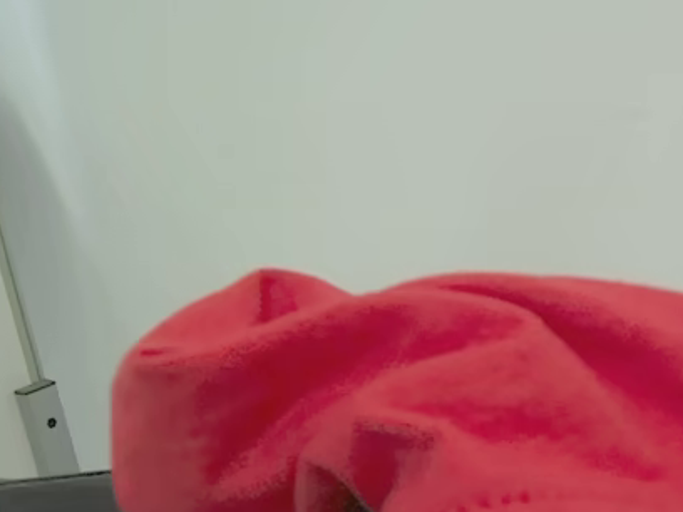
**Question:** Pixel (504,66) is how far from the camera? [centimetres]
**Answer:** 69.4 centimeters.

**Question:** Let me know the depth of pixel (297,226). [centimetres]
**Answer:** Close to 85.8 centimeters.

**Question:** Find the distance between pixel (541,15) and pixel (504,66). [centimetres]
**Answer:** Straight line: 4.6 centimeters.

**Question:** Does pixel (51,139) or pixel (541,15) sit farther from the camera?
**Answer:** Pixel (51,139) is the farther one.

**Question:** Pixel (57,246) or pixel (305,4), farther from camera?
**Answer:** Pixel (57,246) is farther.

